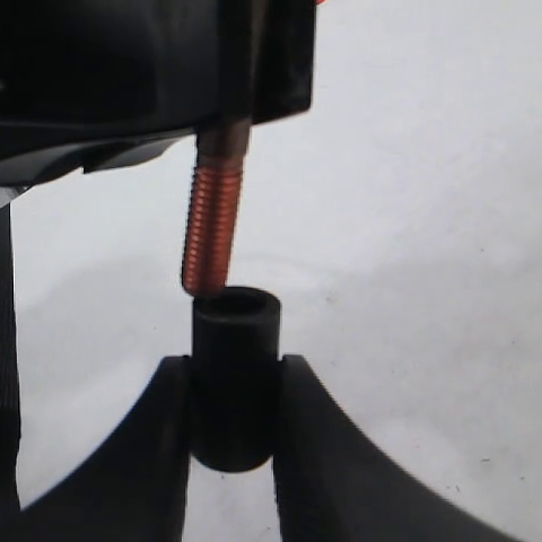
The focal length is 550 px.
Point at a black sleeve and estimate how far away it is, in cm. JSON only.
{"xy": [235, 373], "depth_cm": 10.2}
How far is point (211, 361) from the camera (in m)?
0.102
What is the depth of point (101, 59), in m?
0.090
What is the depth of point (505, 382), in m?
0.230
